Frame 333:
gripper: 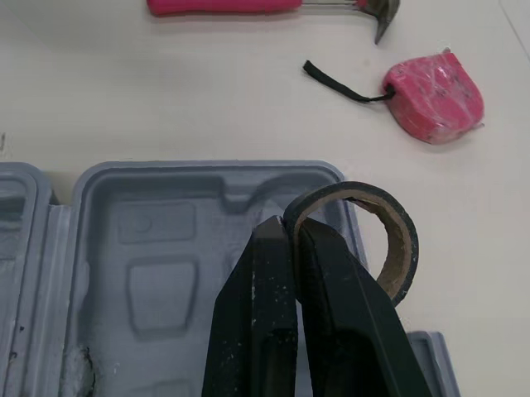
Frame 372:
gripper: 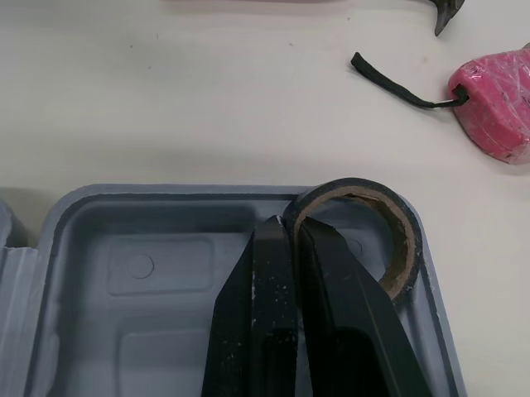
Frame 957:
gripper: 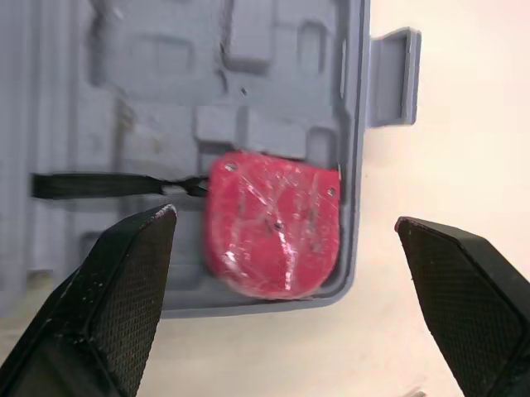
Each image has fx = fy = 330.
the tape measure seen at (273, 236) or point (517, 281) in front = Point (517, 281)
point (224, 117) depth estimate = 0.135 metres
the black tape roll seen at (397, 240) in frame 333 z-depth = 0.094 metres
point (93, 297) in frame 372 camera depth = 0.098 metres
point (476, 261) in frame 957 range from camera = 0.067 metres
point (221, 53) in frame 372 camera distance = 0.152 metres
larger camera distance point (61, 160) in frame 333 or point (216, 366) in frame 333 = Point (61, 160) in frame 333
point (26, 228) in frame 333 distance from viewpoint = 0.121 metres
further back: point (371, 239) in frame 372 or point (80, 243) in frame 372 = Point (371, 239) in frame 372
